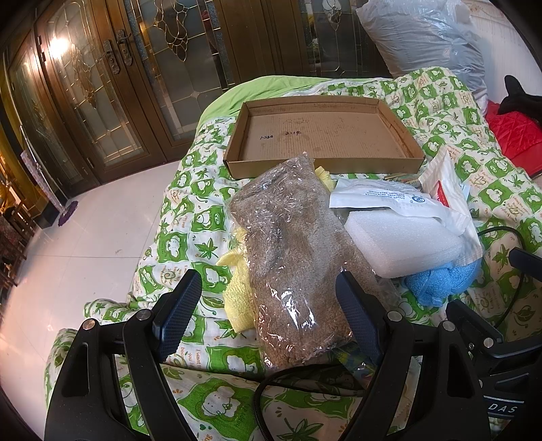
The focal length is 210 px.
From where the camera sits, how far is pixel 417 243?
0.360 ft

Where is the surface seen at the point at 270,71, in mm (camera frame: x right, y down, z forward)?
(11, -803, 901)

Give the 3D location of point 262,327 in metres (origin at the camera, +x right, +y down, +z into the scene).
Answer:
(-0.005, 0.075, 0.136)

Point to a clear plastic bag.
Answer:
(291,258)

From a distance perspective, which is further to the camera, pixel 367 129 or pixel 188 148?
pixel 188 148

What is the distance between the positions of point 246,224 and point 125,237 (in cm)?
109.6

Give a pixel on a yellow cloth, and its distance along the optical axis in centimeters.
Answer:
(237, 292), 16.8 centimeters

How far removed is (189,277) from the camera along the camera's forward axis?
99 mm

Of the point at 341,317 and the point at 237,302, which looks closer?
the point at 341,317

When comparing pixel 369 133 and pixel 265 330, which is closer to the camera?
pixel 265 330

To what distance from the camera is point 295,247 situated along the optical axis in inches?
6.08

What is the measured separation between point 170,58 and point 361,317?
132.5cm

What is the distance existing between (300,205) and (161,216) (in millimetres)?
240

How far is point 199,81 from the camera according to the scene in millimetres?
937

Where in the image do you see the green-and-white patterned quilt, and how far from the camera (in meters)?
(183,217), 0.251 meters

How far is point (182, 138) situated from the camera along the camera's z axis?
121.2cm

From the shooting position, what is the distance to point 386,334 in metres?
0.062

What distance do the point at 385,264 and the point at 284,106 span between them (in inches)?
15.28

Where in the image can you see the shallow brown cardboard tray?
[325,166]

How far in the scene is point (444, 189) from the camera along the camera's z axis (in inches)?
6.23

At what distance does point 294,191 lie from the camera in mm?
183
